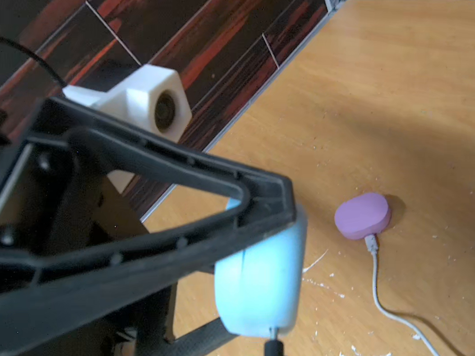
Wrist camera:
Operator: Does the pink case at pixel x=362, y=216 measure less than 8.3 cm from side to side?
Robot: yes
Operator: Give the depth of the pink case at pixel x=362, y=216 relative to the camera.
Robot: The pink case at pixel x=362, y=216 sits about 13.0 in away.
